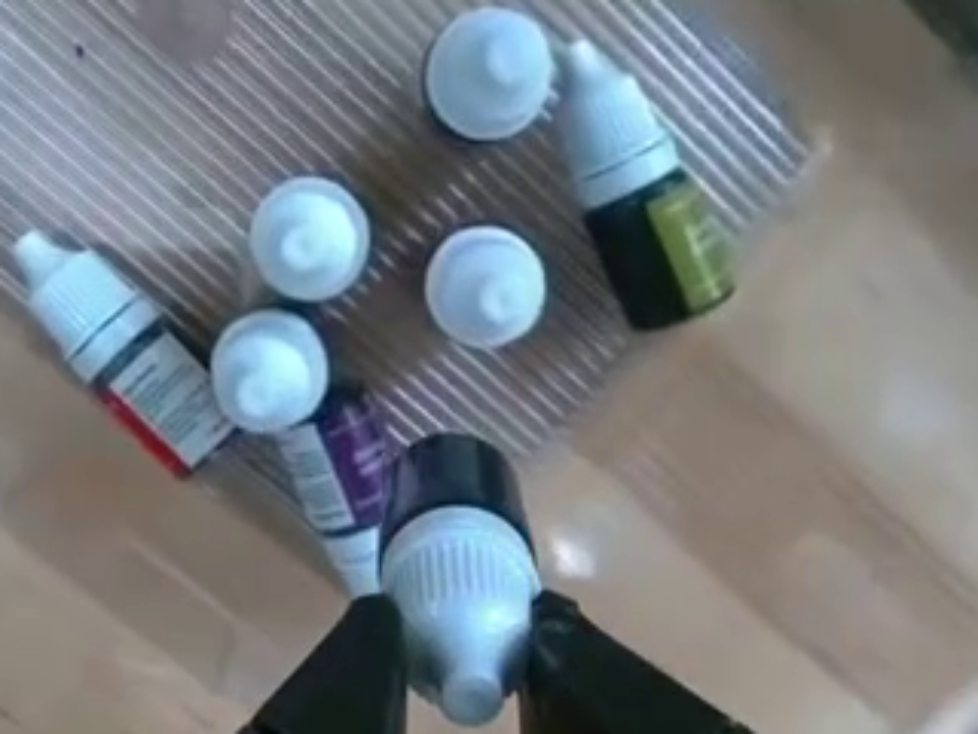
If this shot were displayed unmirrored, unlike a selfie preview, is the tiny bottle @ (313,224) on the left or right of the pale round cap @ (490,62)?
left
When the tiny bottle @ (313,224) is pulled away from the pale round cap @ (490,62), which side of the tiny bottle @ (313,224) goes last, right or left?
right
